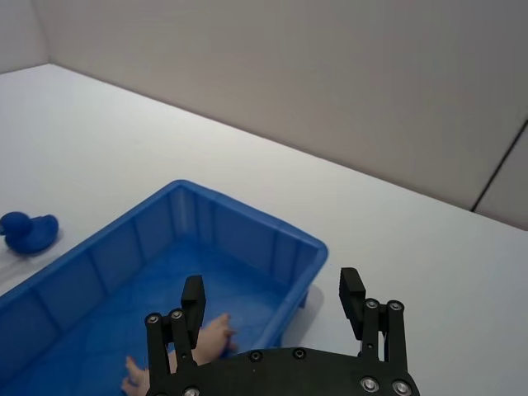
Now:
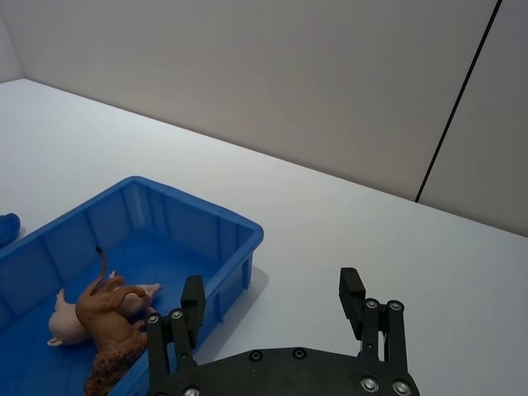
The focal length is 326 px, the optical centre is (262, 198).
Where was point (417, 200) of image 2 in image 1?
[473, 209]
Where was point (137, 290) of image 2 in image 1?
hidden
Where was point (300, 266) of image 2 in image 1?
hidden
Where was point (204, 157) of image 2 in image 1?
[242, 155]
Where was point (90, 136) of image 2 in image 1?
[122, 129]
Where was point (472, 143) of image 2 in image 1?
out of view
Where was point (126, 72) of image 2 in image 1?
[159, 61]
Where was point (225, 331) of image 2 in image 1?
hidden
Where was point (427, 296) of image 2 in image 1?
[500, 324]
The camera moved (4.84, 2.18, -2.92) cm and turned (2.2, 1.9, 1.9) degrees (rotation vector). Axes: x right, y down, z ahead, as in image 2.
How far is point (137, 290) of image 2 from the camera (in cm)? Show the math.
In image 1: hidden, so can't triangulate
Depth ≈ 28.2 cm
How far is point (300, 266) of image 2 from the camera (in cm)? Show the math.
In image 1: hidden, so can't triangulate
Depth ≈ 37.0 cm
